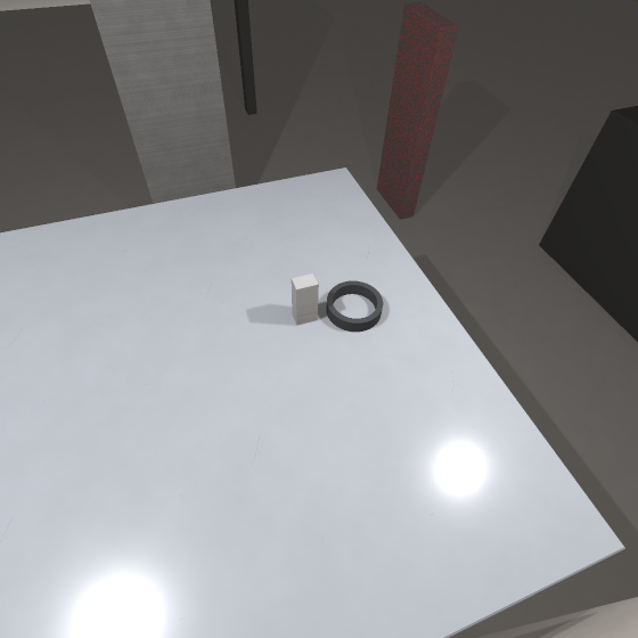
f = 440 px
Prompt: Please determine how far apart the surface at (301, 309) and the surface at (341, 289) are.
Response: 4 inches

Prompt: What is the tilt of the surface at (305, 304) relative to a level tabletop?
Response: 90 deg

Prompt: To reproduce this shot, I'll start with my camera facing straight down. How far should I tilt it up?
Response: 39 deg

